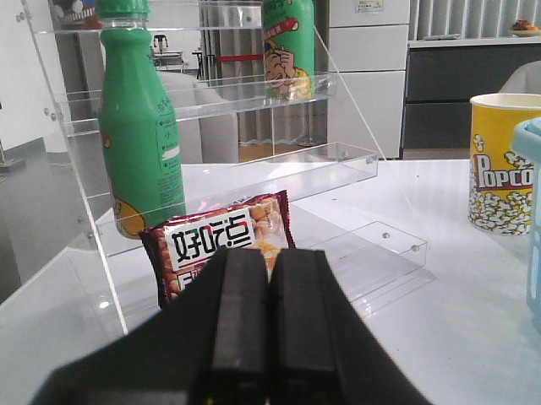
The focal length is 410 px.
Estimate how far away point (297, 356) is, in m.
0.072
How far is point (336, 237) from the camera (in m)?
0.579
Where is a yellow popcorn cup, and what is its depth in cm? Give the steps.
Pixel: (499, 169)
Edges: (503, 233), (506, 93)
Apparent size = sqrt((506 - 503)^2 + (233 - 93)^2) = 140 px
Physical size: about 19.7 cm
Depth = focal length * physical size / apparent size = 410 * 19.7 / 140 = 57.7 cm
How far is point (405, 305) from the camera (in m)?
0.433
